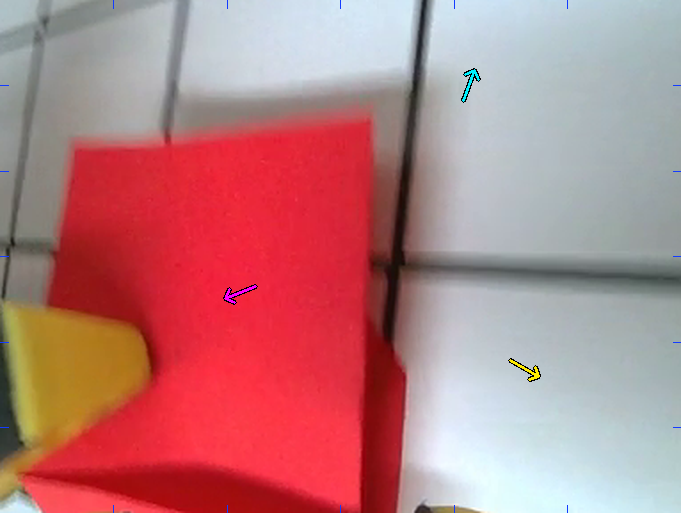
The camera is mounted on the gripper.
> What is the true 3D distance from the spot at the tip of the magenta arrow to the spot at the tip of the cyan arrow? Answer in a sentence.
The vector from the spot at the tip of the magenta arrow to the spot at the tip of the cyan arrow has a length of 3.3 inches.
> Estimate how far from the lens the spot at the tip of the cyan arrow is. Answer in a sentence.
Measured from the camera, the spot at the tip of the cyan arrow is 7.0 inches away.
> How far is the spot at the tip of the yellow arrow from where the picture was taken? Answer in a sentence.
The photo places the spot at the tip of the yellow arrow at a depth of 6.2 inches.
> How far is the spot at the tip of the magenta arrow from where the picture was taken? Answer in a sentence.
From the viewpoint of this photo, the spot at the tip of the magenta arrow is 7.1 inches away.
